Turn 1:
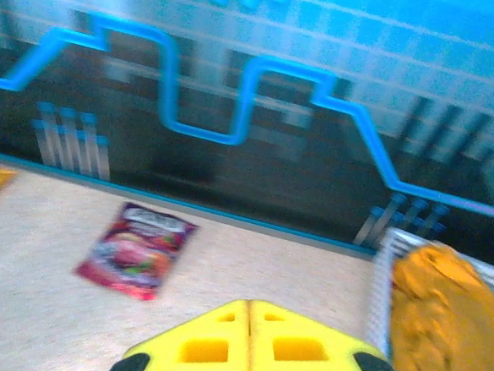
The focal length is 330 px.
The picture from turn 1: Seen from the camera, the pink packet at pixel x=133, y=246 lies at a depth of 19.4 inches.
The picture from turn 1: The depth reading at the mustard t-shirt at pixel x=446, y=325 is 17.7 inches.
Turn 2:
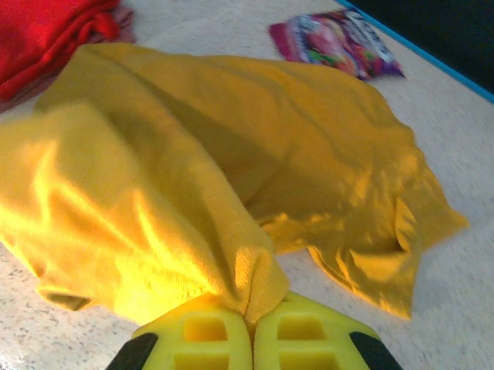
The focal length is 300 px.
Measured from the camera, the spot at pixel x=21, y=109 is 12.4 inches away.
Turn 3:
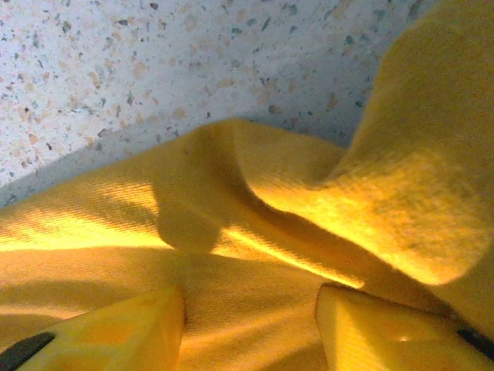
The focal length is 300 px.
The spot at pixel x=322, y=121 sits 3.1 inches from the camera.
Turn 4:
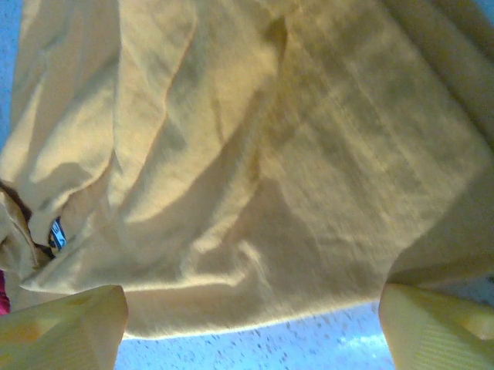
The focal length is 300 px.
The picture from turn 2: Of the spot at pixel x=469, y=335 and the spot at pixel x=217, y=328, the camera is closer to the spot at pixel x=217, y=328.
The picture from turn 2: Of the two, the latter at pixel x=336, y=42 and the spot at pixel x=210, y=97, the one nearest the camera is the spot at pixel x=210, y=97.
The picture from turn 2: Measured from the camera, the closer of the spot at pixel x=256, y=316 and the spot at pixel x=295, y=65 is the spot at pixel x=256, y=316.
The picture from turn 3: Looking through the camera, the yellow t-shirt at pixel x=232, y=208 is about 3.2 inches away.
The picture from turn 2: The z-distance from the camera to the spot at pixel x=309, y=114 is 13.8 inches.
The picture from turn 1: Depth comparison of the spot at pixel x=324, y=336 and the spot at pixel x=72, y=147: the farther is the spot at pixel x=72, y=147.
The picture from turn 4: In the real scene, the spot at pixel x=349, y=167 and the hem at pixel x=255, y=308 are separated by 3.1 inches, point to point.
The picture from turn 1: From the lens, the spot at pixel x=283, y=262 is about 22.2 inches away.
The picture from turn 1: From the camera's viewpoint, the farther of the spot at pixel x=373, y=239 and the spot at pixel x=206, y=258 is the spot at pixel x=373, y=239.
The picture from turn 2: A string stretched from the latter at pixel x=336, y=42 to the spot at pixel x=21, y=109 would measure 14.8 inches.
